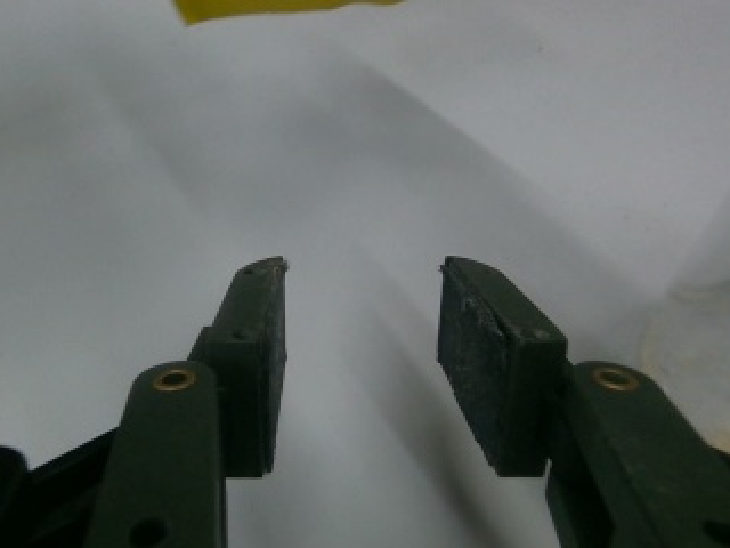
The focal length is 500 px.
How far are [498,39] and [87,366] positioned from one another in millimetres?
203

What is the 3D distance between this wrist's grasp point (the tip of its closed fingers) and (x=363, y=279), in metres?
0.04

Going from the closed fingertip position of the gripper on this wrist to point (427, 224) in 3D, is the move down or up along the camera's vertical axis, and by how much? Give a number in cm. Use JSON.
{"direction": "up", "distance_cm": 2.2}

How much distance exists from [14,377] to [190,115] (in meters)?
0.13

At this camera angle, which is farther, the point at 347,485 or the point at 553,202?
the point at 553,202

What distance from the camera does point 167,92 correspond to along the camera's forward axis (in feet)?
0.77

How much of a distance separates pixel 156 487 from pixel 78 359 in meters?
0.13

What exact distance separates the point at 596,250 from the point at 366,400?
0.08 meters

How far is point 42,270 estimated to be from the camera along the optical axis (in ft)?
0.59

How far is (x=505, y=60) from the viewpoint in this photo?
0.20 m

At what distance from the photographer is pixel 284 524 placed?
0.391 ft

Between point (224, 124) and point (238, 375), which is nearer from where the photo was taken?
point (238, 375)

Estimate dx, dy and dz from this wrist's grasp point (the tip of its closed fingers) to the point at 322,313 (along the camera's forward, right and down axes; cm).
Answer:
(3.8, -1.3, 0.6)

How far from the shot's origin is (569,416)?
0.07 meters

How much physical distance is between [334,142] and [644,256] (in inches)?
4.44

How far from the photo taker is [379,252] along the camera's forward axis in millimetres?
161

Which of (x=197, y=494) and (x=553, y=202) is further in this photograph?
(x=553, y=202)

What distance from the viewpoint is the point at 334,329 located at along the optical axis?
0.15 metres

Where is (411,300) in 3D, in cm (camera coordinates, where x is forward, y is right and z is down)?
(14.9, 1.3, 0.8)

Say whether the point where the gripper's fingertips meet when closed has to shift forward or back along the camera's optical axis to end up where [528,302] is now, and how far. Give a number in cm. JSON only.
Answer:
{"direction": "back", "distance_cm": 3.0}

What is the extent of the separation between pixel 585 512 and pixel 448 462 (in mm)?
60

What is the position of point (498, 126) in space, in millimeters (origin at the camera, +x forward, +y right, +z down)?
(184, 48, -53)

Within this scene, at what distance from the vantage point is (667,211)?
0.15m

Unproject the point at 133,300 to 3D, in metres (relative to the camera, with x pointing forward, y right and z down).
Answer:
(0.166, -0.080, 0.009)

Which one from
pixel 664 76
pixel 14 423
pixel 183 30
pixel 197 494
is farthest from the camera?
pixel 183 30

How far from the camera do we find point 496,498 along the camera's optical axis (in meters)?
0.12

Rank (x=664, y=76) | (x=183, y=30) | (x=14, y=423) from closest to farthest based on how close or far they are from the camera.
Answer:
(x=14, y=423)
(x=664, y=76)
(x=183, y=30)
